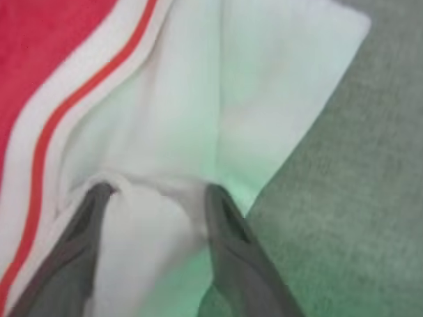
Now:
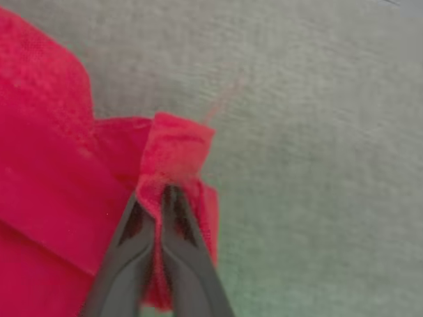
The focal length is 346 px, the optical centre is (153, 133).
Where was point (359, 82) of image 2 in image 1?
out of view
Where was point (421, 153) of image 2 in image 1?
out of view
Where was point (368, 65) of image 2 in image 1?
out of view
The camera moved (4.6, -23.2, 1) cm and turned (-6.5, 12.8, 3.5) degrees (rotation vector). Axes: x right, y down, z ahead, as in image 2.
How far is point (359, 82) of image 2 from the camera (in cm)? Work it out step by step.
Same point in image 1: out of view, so can't triangulate
Depth ~ 17.7 cm
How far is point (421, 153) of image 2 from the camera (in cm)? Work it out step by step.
Same point in image 1: out of view, so can't triangulate
Depth ~ 17.6 cm
